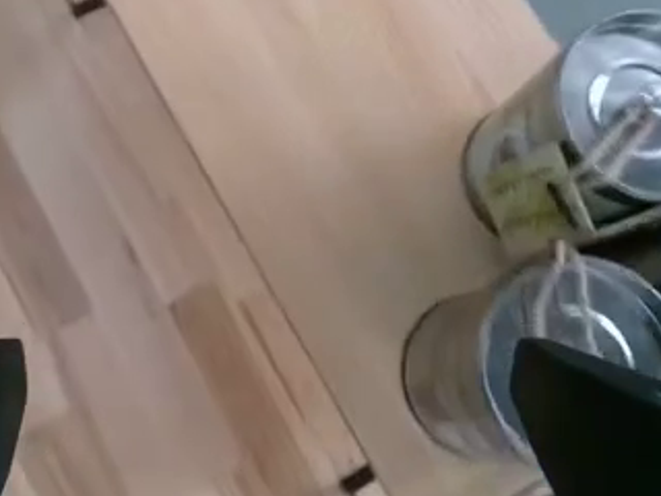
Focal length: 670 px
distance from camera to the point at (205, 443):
44 cm
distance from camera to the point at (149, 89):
48 cm
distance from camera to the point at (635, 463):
9 cm
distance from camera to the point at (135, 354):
44 cm
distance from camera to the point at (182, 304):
45 cm
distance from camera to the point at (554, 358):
10 cm
